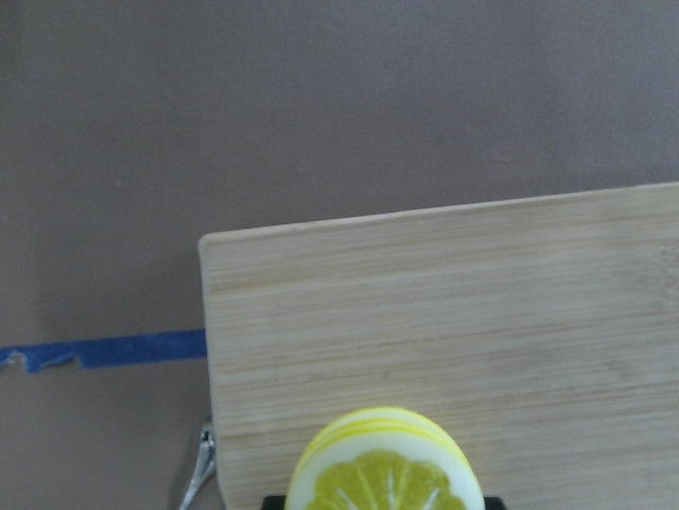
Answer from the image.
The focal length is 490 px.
- range to the spot at (5, 322): 0.176 metres
- depth of the spot at (341, 344): 0.159 metres
- the spot at (435, 187) range from camera: 0.182 metres
- distance the spot at (341, 344) to the spot at (5, 322): 0.122 metres
- nearer of the spot at (318, 487) and the spot at (347, 166): The spot at (318, 487)
- point-to-point distance the spot at (318, 487)–the spot at (514, 401): 0.071 metres
